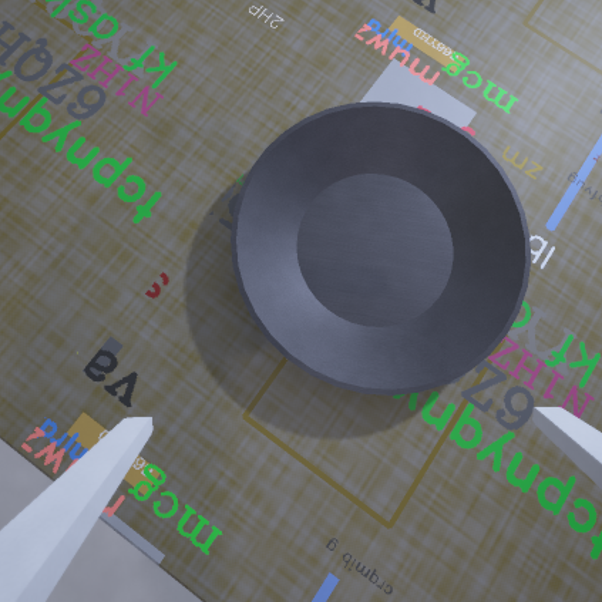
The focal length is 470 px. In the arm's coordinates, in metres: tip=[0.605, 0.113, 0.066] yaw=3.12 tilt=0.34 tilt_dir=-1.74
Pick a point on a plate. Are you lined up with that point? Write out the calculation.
Plate: pixel (380, 248)
Spot straight below the gripper: (311, 390)
Gap right in the image ≈ 0.043 m
Gap up in the image ≈ 0.080 m
Image right, in the arm's axes = (cos(yaw), sin(yaw)) = (cos(3.12), sin(3.12)) = (-1.000, 0.022)
Image up, in the arm's axes = (-sin(yaw), cos(yaw)) = (-0.022, -1.000)
Move = gap right * image right + gap up * image up = 0.043 * (-1.000, 0.022) + 0.080 * (-0.022, -1.000) = (-0.045, -0.079) m
Target = tip + move = (0.605, 0.113) + (-0.045, -0.079) = (0.560, 0.034) m
Distance to move = sqrt((-0.045)^2 + (-0.079)^2) = 0.091 m
Lined up (within 0.02 m)? 0.091 >= 0.02, so no
